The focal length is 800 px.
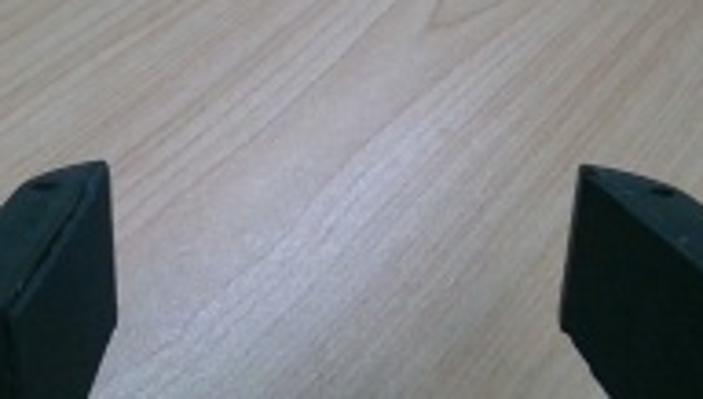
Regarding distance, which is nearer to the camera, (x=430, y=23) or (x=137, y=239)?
(x=137, y=239)

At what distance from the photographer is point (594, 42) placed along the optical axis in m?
0.191

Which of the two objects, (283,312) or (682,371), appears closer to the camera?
(682,371)

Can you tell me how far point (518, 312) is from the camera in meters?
0.146

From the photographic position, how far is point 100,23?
0.186 m

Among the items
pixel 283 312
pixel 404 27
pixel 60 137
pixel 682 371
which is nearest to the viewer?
pixel 682 371

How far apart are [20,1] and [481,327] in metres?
0.135

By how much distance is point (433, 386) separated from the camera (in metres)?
0.136

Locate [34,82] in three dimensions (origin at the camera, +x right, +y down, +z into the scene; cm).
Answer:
(-7.2, -2.7, 17.3)

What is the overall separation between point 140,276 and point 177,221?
0.014 meters

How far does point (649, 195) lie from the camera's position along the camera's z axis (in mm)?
94

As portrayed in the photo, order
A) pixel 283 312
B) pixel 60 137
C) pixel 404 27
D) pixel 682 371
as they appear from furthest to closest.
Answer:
pixel 404 27 → pixel 60 137 → pixel 283 312 → pixel 682 371

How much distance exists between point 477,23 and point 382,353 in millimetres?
91

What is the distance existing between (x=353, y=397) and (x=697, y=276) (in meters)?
0.069

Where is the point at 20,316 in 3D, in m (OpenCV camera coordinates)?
(-0.029, 0.010, 0.067)

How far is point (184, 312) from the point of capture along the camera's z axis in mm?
141

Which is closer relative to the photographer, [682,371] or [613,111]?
[682,371]

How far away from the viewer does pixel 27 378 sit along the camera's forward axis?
0.223ft

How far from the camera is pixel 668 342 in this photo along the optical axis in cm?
8.4

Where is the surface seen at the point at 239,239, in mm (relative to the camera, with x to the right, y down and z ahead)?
(-22, 8, 151)

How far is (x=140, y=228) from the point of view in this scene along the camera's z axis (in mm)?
151

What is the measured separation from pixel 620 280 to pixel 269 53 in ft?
0.369

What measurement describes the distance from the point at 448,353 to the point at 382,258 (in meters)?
0.022
